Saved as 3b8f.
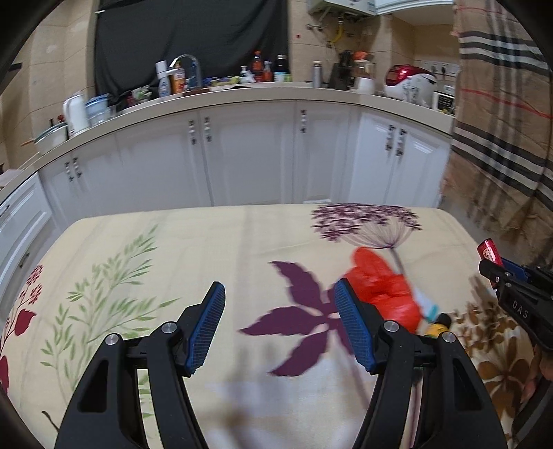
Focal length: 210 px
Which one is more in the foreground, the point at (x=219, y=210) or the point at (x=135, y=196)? point at (x=219, y=210)
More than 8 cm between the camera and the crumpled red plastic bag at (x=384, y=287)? yes
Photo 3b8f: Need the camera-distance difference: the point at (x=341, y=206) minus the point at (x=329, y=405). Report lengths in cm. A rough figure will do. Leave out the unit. 19
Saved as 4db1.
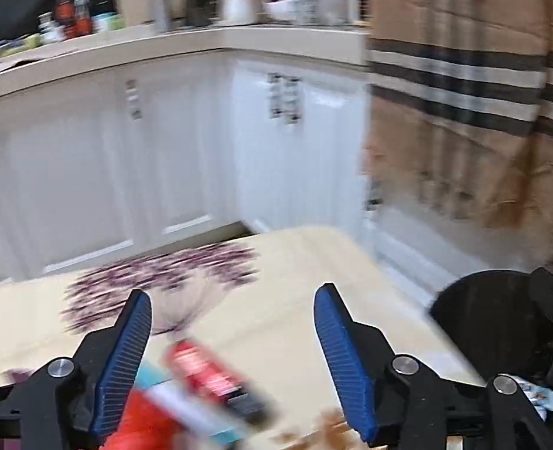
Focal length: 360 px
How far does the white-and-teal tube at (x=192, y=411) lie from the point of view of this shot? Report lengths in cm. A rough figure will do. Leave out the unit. 18
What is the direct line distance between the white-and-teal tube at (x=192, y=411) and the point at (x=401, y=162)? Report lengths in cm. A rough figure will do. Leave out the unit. 50
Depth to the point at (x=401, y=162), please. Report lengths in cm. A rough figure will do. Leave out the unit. 56
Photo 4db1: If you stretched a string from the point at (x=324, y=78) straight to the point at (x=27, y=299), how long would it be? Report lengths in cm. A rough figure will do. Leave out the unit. 68
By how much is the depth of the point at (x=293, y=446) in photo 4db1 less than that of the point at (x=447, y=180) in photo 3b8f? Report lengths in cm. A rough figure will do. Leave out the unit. 30
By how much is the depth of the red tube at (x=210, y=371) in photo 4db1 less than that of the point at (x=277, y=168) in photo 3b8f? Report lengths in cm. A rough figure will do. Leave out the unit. 83
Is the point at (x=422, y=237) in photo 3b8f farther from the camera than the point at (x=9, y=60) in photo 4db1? no
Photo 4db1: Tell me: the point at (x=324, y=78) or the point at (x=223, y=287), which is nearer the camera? point at (x=223, y=287)
